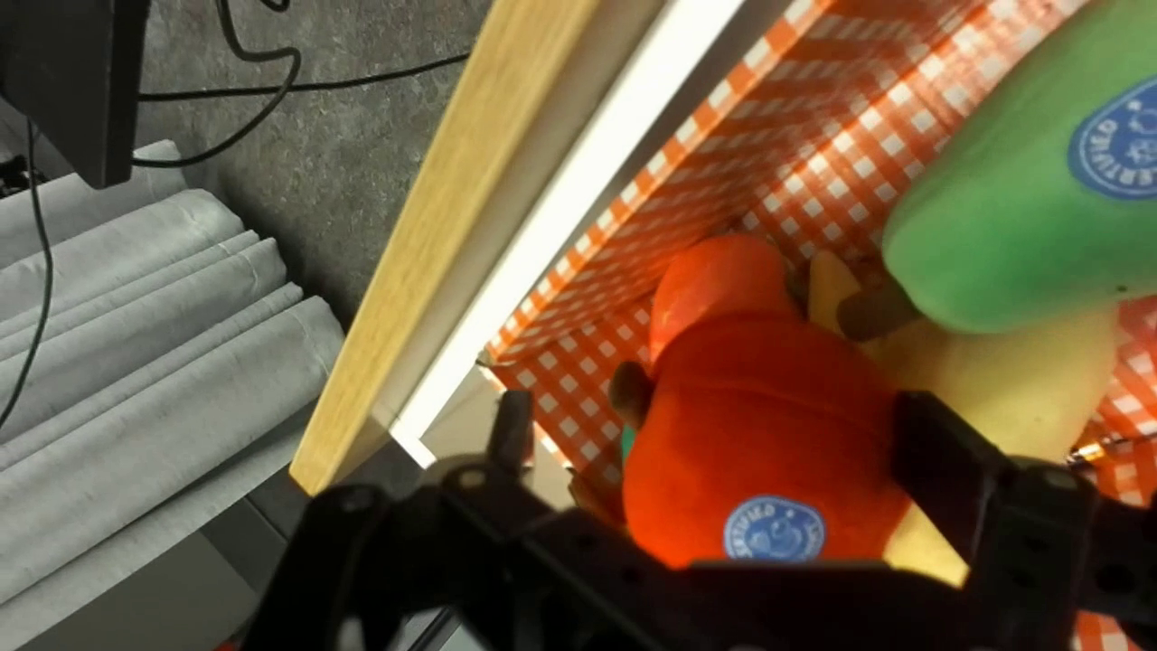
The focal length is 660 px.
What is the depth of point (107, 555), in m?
1.293
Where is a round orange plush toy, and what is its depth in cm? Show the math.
Position in the image: (757, 477)
Edges: (650, 402), (893, 393)
Size in pixels = √((893 − 650)² + (402 − 393)²) = 243 px
Actual size ≈ 5.7 cm
Depth = focal length × actual size / size in pixels = 660 × 5.7 / 243 = 15.5 cm
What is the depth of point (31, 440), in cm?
124.4
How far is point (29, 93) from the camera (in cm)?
34.7
